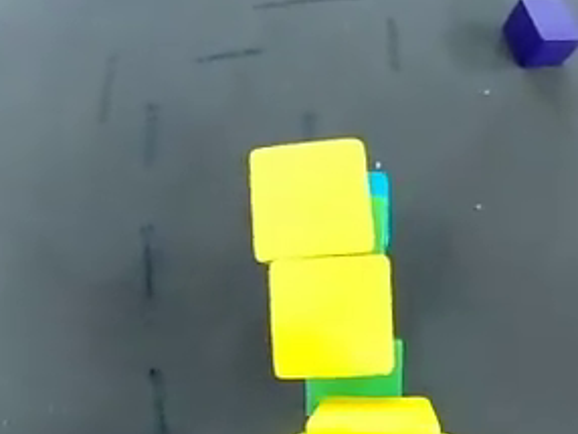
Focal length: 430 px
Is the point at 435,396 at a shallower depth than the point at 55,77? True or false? true
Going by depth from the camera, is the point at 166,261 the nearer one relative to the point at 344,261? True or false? false
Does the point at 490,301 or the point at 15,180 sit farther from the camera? the point at 15,180
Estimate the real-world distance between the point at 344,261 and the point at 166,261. ~4.9 in
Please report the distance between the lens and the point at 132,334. ~7.9 in
